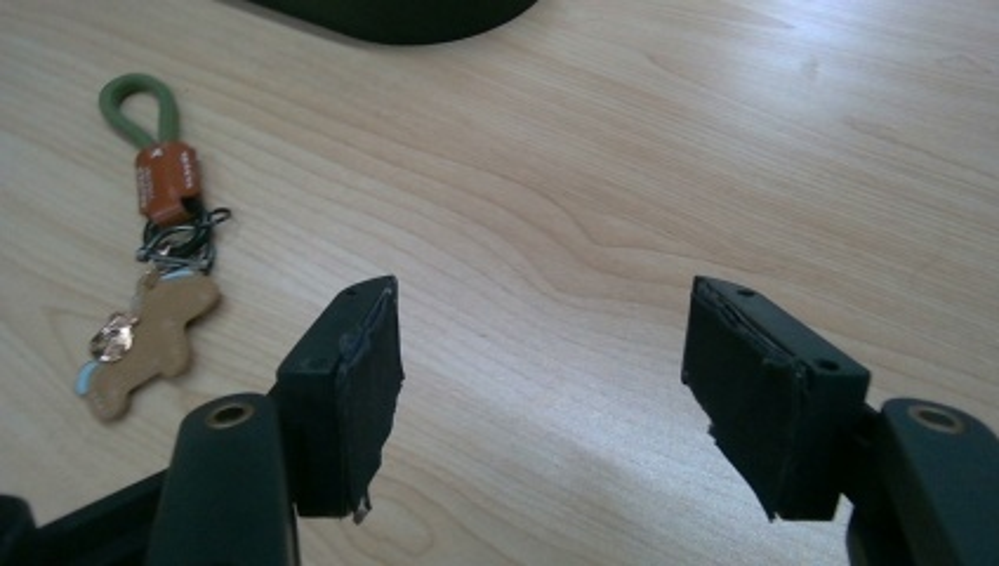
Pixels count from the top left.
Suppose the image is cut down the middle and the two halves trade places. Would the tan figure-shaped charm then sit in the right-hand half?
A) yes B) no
A)
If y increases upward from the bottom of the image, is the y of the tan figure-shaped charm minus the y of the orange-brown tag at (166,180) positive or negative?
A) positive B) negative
B)
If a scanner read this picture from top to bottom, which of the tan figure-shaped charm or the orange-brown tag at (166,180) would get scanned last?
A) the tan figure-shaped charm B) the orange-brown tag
A)
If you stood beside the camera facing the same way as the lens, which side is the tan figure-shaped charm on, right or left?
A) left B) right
A)
